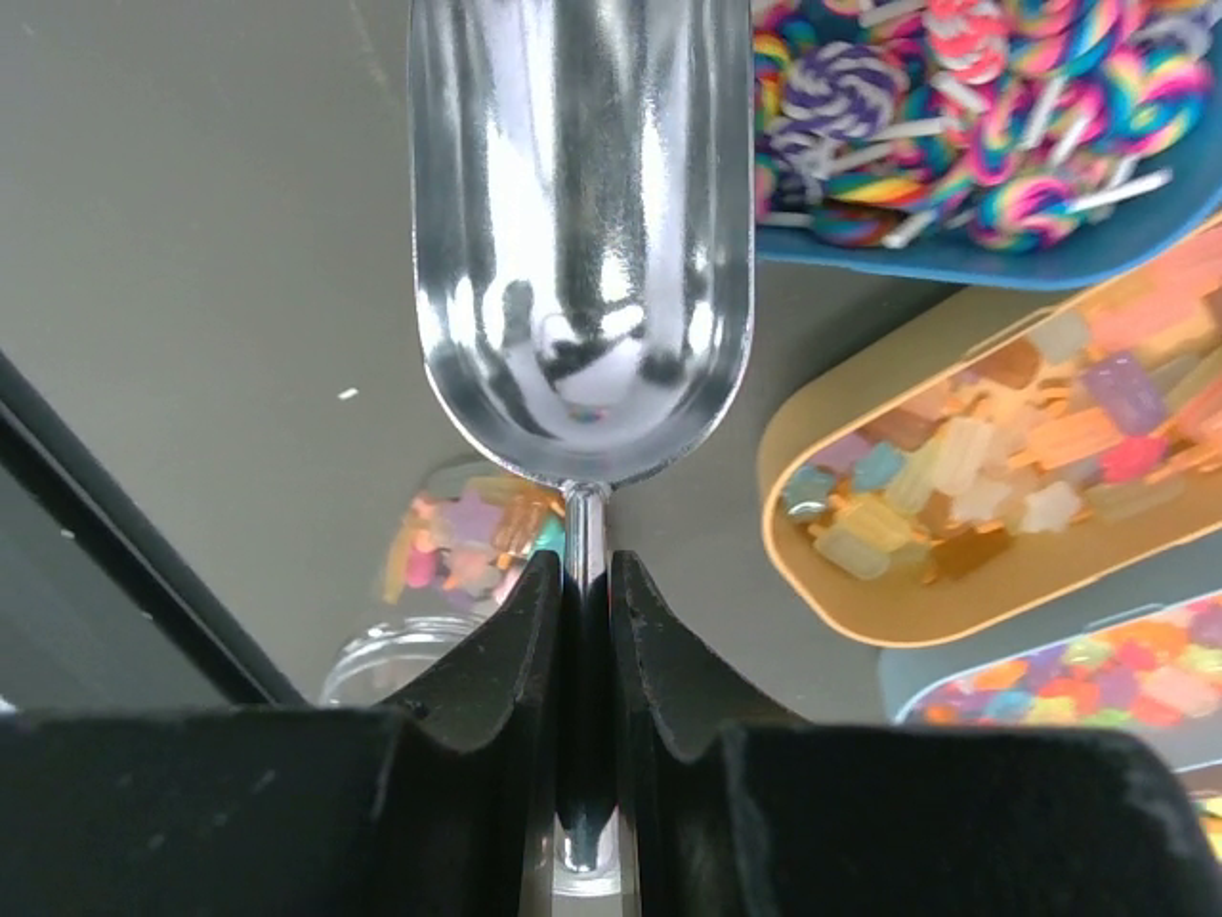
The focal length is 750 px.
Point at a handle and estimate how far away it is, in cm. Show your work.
Location: (587, 717)
Edges: (585, 484), (585, 872)
Apparent size = 872 - 484 = 388 px
Physical size ≈ 5.9 cm
Distance from the camera = focal length * physical size / apparent size = 750 * 5.9 / 388 = 11.4 cm
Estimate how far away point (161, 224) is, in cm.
24.5
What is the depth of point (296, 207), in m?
0.238
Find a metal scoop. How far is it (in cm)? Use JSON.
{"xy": [583, 125], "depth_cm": 10.9}
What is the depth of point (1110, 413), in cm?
23.9
